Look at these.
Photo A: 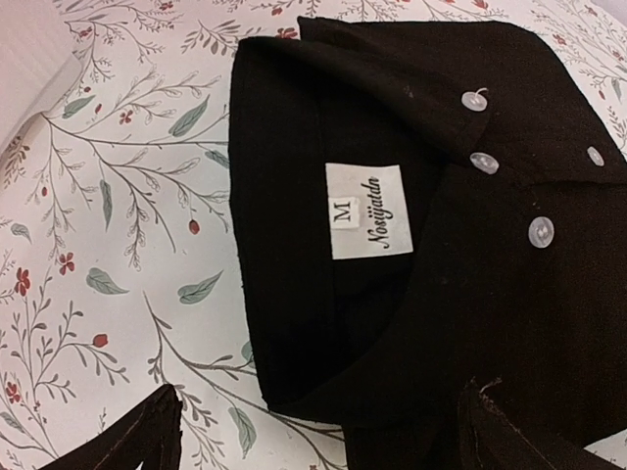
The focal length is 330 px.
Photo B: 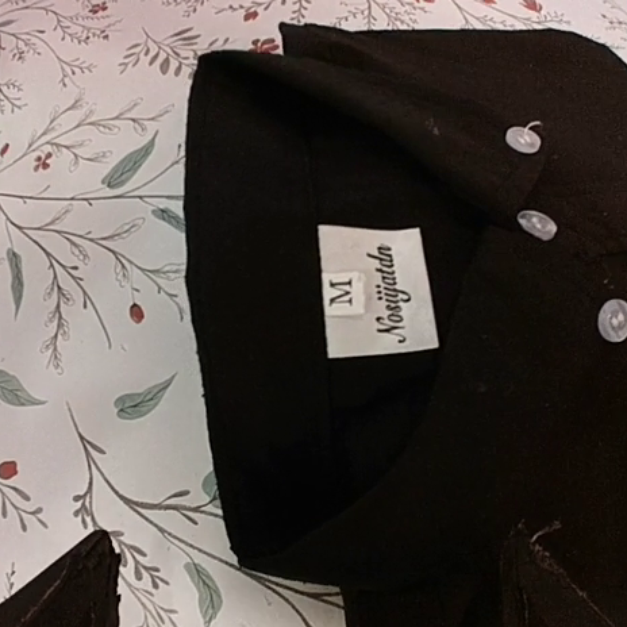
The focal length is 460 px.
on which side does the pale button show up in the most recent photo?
Right.
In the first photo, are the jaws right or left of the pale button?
Left.
